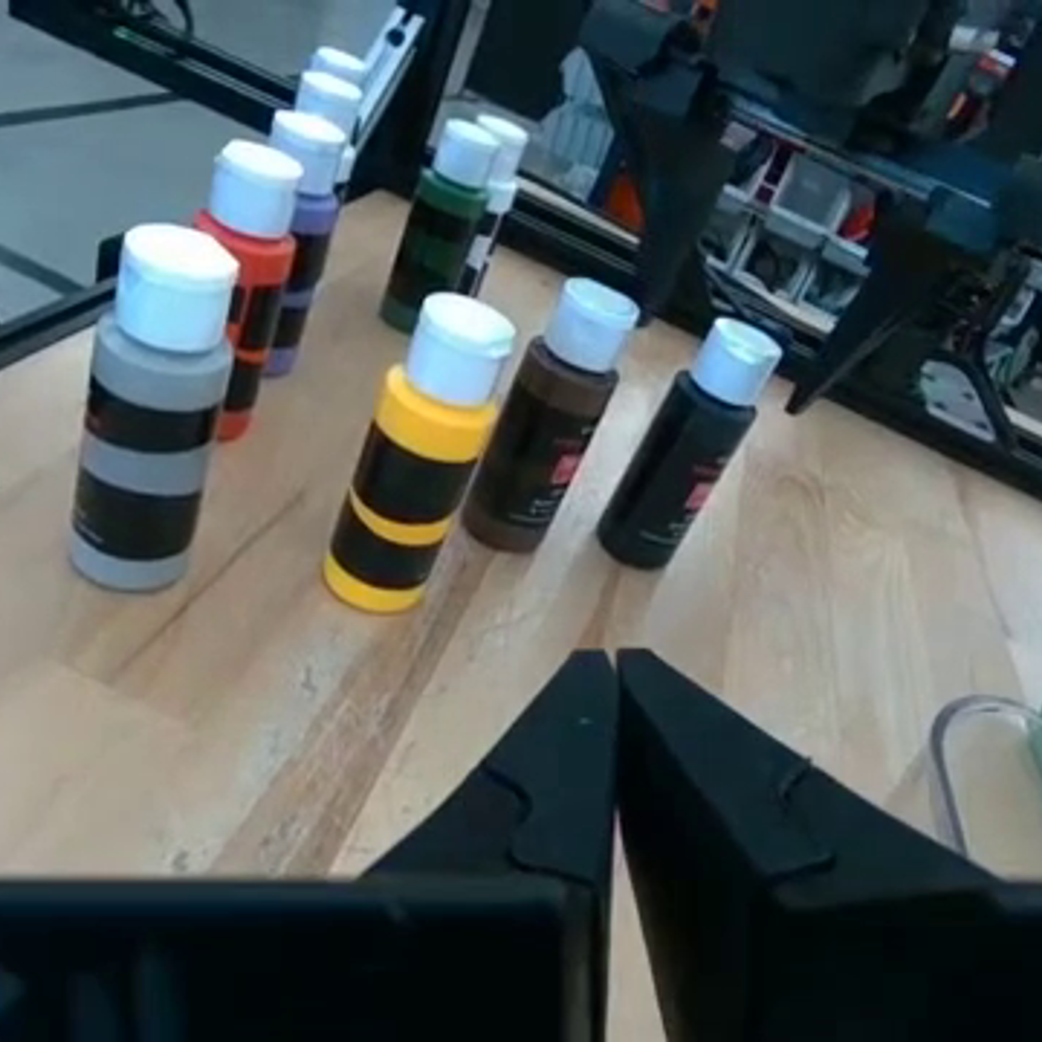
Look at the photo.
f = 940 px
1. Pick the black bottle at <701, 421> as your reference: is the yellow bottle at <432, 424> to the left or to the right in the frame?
Left.
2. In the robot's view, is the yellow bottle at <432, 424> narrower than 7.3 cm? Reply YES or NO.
YES.
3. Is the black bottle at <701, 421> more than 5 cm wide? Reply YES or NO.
NO.
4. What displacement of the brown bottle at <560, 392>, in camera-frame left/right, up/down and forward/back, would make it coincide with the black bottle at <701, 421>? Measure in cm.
Right 5.1 cm; down 0.7 cm; forward 2.2 cm.
